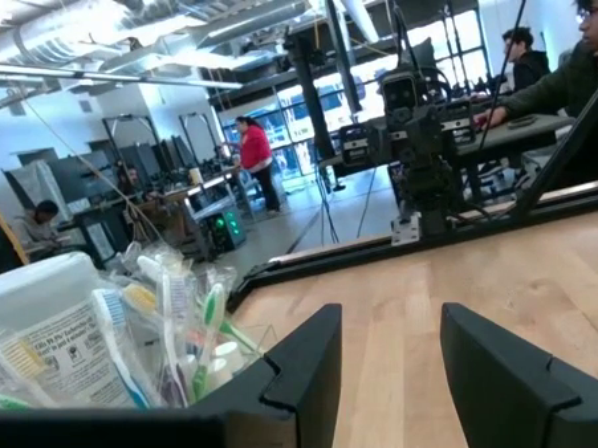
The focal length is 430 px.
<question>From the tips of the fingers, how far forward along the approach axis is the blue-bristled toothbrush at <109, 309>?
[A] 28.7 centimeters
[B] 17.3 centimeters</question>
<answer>B</answer>
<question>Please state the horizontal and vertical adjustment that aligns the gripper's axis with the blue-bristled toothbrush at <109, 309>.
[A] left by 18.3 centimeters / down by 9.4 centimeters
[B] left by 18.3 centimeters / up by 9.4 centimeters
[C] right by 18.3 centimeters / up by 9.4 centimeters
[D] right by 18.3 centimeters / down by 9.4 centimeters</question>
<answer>A</answer>
